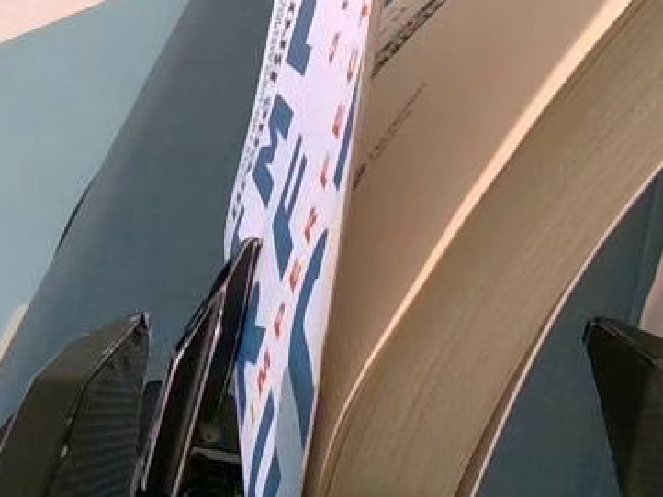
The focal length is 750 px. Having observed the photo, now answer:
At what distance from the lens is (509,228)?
3.54 inches

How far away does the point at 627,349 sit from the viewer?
0.101 meters

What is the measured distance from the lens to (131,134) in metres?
0.650

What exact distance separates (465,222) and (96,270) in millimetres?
543

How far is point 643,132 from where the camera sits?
89 mm

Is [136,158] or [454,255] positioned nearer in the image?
[454,255]

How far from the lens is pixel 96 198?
628 mm

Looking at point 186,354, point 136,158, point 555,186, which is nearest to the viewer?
point 555,186

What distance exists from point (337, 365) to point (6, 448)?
0.042 meters

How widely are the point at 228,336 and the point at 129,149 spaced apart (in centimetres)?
49.6

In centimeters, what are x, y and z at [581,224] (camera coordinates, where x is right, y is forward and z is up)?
(3.0, 9.1, 0.3)

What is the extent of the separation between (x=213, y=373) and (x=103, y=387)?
98 millimetres

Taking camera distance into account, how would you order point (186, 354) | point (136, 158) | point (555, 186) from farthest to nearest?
point (136, 158), point (186, 354), point (555, 186)

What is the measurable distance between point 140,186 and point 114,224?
40 millimetres

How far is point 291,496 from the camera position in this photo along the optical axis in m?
0.102

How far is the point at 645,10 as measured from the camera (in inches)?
3.36

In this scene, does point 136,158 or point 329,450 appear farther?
point 136,158

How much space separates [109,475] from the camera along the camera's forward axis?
8.8 cm

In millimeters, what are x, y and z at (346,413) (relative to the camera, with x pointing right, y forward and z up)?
(2, 93, -20)

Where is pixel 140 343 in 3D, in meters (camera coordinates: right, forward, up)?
(-0.026, 0.103, -0.013)

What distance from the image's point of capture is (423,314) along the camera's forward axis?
0.299 ft

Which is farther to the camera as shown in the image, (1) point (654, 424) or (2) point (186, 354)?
(2) point (186, 354)

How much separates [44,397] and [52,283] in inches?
21.76
